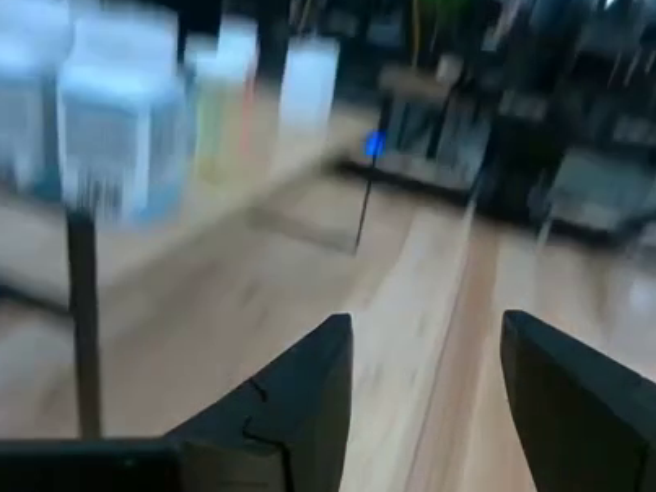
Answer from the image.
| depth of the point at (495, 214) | 74.0 cm |
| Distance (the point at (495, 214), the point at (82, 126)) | 62.5 cm |
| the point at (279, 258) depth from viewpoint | 54.4 cm |
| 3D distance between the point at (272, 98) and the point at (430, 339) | 26.8 cm |
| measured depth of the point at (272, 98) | 50.8 cm |
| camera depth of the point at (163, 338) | 40.5 cm |
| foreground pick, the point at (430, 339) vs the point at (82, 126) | The point at (82, 126) |
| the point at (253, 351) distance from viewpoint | 40.6 cm |
